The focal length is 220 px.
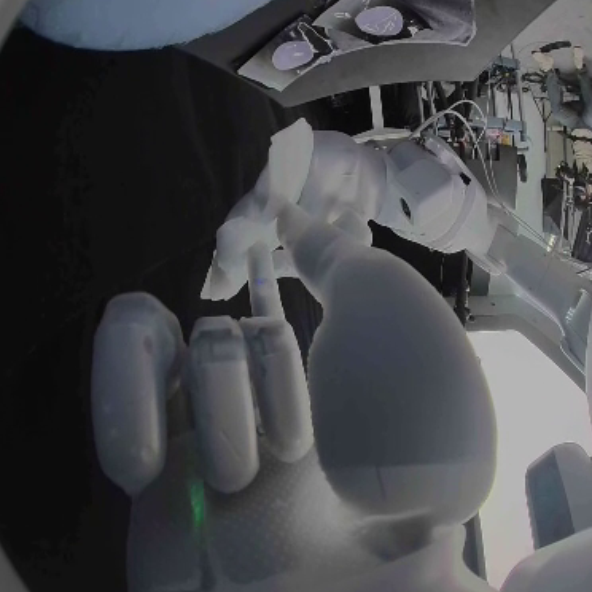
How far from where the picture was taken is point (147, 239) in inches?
19.72

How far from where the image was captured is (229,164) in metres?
0.823

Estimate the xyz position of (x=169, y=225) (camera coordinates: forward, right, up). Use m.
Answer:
(0.568, -0.381, 0.169)

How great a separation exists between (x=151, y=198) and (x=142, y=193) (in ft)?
0.106

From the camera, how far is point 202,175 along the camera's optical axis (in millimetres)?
684

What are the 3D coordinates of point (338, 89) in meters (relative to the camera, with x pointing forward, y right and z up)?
(0.503, 0.114, 0.481)

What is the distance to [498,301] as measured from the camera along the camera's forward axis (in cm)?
212.1

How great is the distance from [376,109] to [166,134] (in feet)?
4.580

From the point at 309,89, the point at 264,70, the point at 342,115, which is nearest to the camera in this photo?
the point at 264,70

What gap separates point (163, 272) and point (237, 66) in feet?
1.539

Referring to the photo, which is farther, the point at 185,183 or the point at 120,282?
the point at 185,183

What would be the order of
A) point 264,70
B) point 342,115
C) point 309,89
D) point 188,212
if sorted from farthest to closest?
1. point 342,115
2. point 188,212
3. point 309,89
4. point 264,70

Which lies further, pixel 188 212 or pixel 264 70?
pixel 188 212

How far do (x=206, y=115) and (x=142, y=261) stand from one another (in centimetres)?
50.6

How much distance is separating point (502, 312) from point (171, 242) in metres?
3.360

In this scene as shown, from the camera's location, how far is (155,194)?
0.514 m

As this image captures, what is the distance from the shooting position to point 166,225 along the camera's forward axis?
55.9cm

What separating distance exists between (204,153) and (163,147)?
18.8cm

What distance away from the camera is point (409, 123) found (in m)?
1.323

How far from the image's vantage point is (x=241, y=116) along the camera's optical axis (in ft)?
2.860

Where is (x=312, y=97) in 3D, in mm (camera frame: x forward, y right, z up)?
(538, 42, 479)

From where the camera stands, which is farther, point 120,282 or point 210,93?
point 210,93

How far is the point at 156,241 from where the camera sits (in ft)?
1.742
